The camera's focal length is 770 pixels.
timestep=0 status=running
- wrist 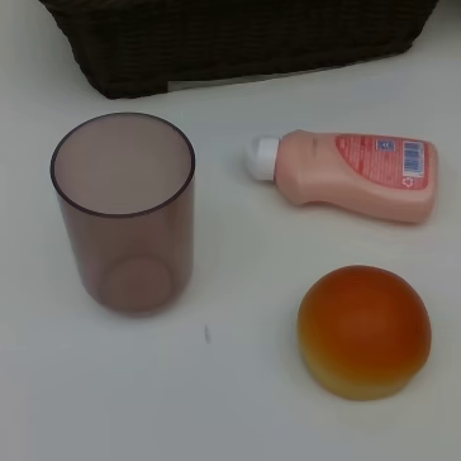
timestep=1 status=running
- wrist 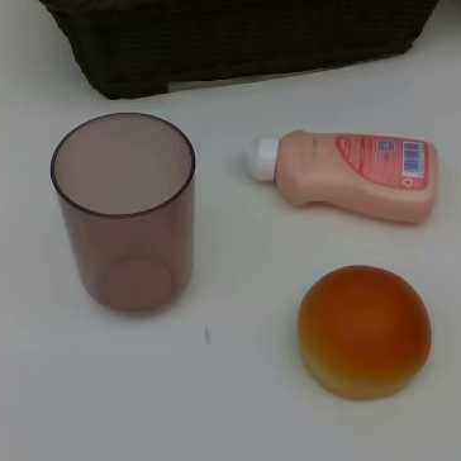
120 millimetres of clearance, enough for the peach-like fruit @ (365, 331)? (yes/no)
yes

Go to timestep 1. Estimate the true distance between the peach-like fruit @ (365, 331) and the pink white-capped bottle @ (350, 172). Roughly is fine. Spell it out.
one hundred fourteen millimetres

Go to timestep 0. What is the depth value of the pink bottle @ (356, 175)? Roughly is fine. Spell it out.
four hundred fifty millimetres

